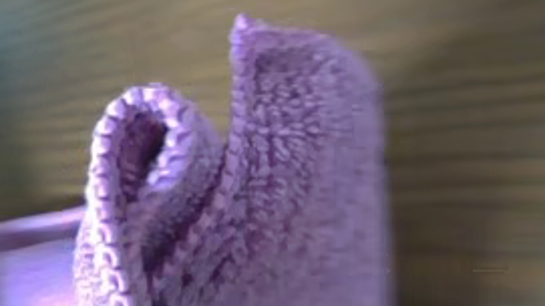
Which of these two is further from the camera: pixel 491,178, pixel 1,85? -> Pixel 1,85.
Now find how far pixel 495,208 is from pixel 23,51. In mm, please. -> 183 mm.
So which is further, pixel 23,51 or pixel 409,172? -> Pixel 23,51.
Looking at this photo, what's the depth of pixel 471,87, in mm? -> 181 mm.
